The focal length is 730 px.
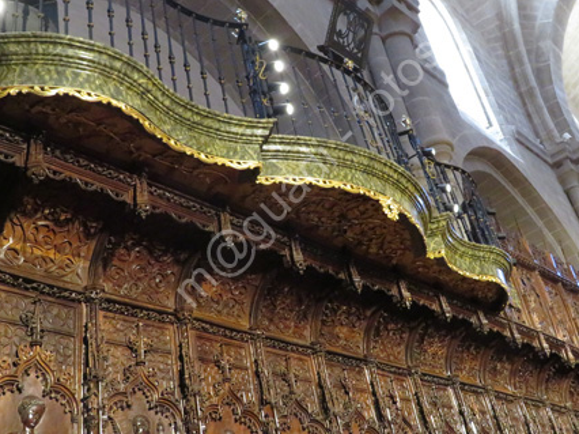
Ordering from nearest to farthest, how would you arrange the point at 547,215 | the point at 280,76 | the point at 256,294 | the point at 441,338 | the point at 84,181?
the point at 84,181
the point at 256,294
the point at 441,338
the point at 280,76
the point at 547,215

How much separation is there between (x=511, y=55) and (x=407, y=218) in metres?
12.9

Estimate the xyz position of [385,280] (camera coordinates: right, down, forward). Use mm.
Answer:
(975, 645, 7441)

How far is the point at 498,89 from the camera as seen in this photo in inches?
673

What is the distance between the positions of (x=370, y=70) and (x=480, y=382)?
17.4 ft

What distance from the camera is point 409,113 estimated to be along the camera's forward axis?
1158 centimetres

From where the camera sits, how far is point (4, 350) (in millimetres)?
4711

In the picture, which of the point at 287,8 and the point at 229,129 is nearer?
the point at 229,129

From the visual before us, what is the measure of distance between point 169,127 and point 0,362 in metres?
1.87

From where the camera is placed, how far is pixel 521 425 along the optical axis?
9052 mm

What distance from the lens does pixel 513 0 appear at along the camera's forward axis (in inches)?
708

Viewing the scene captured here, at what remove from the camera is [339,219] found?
6.62 m

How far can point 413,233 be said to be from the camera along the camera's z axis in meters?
6.93

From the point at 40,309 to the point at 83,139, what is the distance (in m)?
1.18

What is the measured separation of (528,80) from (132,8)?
1195cm

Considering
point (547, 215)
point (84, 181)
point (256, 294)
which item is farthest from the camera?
point (547, 215)

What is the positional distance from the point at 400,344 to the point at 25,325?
4.28 metres

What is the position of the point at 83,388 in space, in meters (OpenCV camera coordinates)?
(-1.36, 1.13, 4.95)

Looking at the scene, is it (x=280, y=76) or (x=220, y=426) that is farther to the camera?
(x=280, y=76)

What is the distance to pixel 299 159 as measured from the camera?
19.5ft

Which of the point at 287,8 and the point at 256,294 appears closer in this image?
the point at 256,294

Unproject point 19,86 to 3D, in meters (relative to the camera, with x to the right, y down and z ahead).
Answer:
(-1.60, -0.78, 4.37)

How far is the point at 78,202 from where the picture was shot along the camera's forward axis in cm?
529
